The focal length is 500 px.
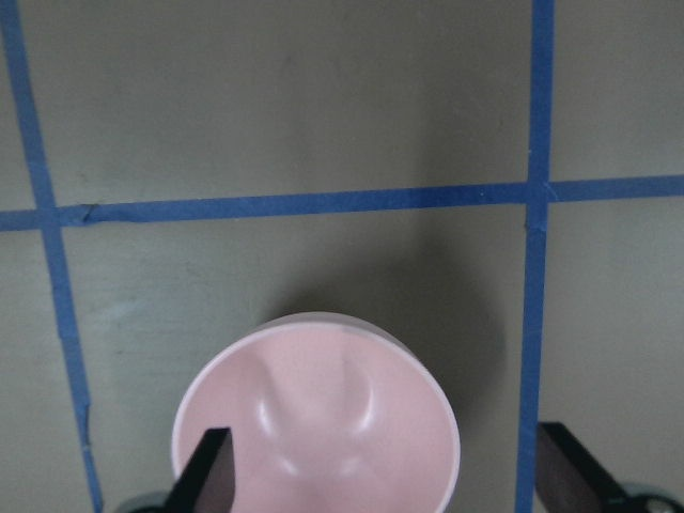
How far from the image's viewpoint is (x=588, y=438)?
0.865 ft

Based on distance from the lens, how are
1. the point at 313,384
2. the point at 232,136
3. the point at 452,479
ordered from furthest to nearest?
the point at 313,384
the point at 232,136
the point at 452,479

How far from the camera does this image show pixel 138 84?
0.222 meters

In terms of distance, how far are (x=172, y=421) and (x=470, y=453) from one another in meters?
0.161

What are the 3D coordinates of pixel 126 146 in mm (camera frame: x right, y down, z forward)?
(-100, -51, 229)

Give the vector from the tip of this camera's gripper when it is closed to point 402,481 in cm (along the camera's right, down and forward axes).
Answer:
(1.6, 4.8, 7.5)

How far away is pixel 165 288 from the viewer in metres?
0.245

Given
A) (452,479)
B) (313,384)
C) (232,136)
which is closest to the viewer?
(452,479)

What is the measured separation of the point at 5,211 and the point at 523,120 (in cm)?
24.6

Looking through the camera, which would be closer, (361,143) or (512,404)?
(361,143)

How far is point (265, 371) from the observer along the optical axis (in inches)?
9.83

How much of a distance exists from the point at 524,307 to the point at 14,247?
0.252 metres

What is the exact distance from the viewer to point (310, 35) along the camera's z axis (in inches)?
8.54

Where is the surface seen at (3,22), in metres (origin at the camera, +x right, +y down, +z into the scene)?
(-0.150, -0.104, 0.216)

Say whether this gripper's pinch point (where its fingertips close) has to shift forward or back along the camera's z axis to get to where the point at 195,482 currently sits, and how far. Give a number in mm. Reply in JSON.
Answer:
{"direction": "back", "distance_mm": 45}

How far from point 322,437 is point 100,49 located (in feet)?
0.701

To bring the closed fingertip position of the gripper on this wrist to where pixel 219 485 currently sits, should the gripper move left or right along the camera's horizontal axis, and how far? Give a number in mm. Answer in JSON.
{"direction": "left", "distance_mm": 45}

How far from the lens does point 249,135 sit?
0.745ft

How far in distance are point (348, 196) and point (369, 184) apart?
11 mm

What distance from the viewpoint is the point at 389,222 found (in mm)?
237

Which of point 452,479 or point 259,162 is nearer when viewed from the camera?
point 452,479

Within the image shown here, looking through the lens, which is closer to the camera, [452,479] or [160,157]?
[452,479]

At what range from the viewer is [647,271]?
241 mm

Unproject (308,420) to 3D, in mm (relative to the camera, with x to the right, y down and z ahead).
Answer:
(-18, 85, 259)

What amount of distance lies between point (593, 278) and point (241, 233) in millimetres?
173

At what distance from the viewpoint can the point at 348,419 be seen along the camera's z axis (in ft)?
0.841

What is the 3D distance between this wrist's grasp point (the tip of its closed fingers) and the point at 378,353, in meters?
0.075
